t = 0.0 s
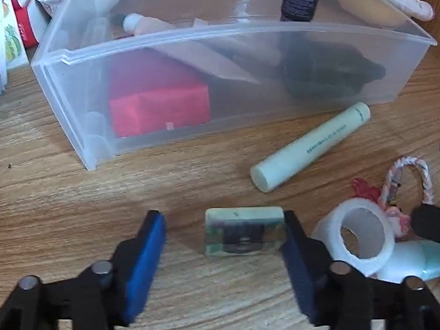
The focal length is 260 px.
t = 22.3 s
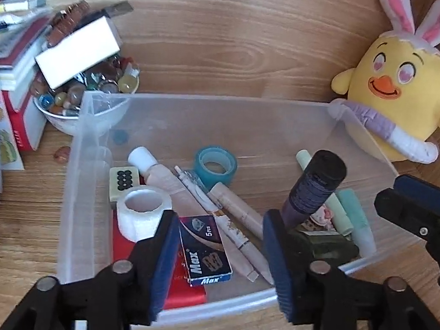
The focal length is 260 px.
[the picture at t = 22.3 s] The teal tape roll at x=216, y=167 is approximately 1.6 inches in width.
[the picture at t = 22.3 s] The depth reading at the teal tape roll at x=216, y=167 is 9.7 inches.
